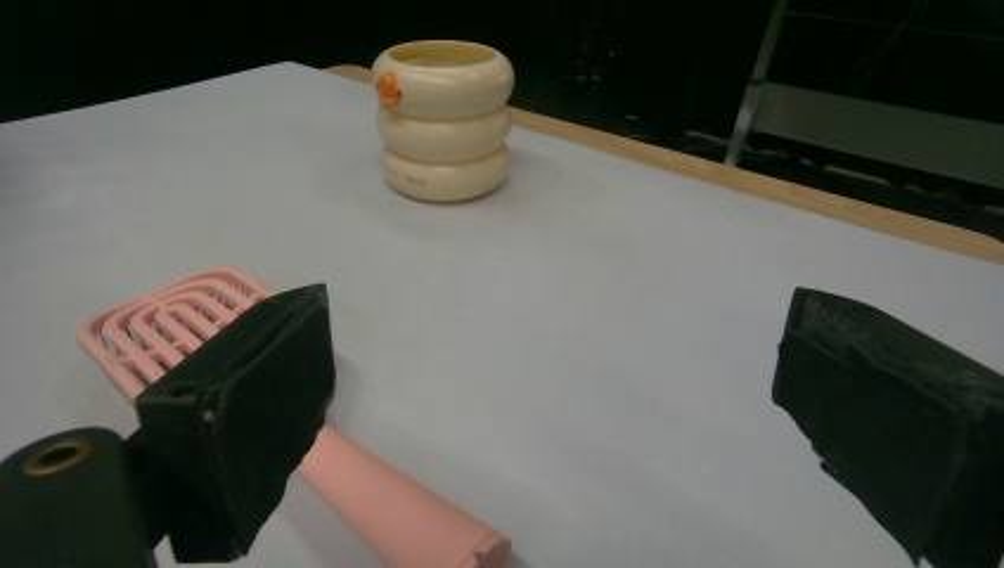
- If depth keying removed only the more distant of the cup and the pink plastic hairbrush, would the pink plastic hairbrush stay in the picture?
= yes
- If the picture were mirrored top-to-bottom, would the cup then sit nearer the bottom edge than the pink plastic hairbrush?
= yes
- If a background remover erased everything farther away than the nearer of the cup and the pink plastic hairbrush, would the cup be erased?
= yes
